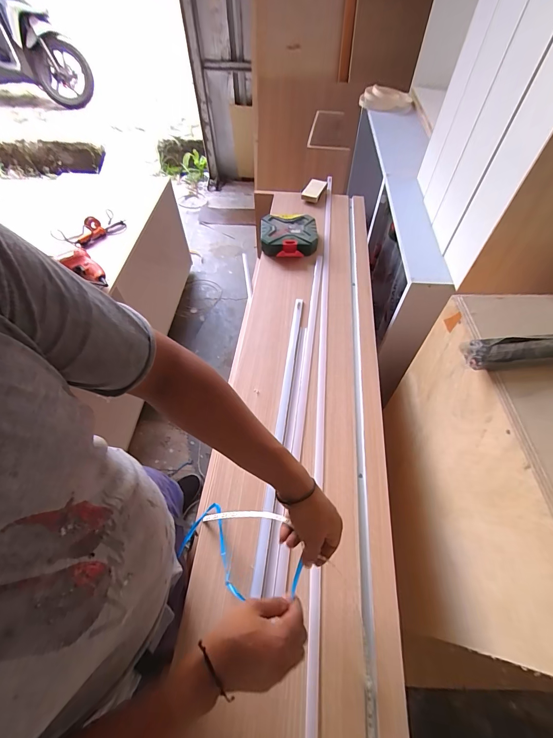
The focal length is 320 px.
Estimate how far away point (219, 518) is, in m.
0.47
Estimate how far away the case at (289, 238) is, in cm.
98.6
